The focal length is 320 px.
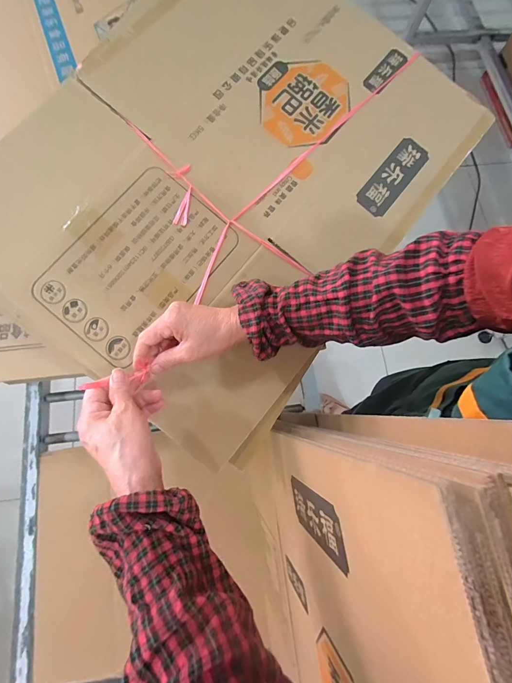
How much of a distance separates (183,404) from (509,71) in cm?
181.8

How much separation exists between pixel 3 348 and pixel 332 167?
0.54 meters

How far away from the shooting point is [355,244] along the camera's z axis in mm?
445

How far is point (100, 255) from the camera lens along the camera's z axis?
0.40m

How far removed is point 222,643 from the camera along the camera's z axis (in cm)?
23.2

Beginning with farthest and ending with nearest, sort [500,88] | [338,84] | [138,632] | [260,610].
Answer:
[500,88] → [260,610] → [338,84] → [138,632]

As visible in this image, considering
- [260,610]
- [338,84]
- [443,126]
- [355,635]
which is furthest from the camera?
[260,610]

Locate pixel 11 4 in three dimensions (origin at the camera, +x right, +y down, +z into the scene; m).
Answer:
(-0.461, -0.640, 0.529)

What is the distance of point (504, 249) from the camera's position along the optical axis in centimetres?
24.7

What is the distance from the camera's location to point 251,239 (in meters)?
0.42

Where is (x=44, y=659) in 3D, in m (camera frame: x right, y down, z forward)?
(-0.438, 0.645, 0.711)

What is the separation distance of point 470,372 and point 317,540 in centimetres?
31.5

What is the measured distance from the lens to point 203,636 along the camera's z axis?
0.24 metres

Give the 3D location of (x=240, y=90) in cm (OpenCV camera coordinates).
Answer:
(-2.4, -37.4, 43.7)

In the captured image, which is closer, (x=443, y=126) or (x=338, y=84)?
(x=338, y=84)

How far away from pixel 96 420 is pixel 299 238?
1.085 feet

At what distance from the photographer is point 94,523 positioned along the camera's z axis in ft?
0.86

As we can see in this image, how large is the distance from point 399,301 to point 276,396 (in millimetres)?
193

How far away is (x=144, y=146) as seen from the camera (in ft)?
1.34

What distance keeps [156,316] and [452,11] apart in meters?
2.10

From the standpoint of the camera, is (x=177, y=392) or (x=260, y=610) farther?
(x=260, y=610)

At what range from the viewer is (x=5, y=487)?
1.15 metres
